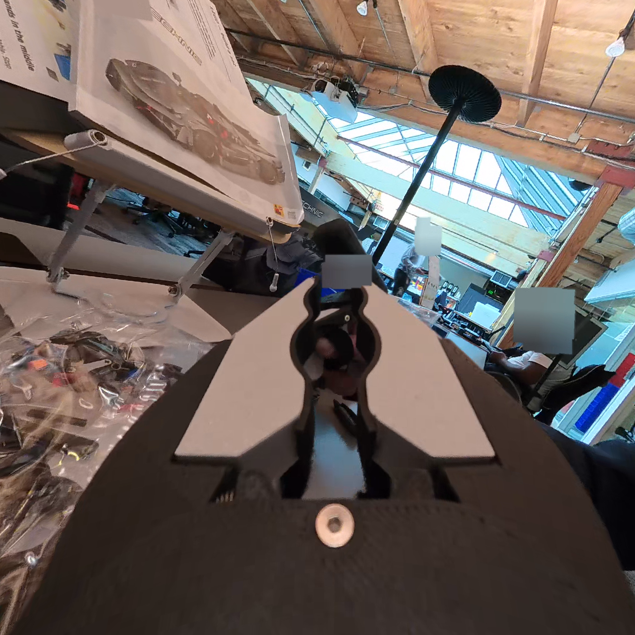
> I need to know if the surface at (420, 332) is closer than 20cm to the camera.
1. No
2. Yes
2. Yes
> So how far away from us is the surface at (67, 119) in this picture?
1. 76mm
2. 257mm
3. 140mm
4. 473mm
2. 257mm
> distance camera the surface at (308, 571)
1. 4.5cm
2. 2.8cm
1. 4.5cm
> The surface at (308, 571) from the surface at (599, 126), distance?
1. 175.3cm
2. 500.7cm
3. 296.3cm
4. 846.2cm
2. 500.7cm
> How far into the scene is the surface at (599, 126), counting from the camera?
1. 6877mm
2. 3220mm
2. 3220mm
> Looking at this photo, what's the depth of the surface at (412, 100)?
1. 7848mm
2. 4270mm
2. 4270mm
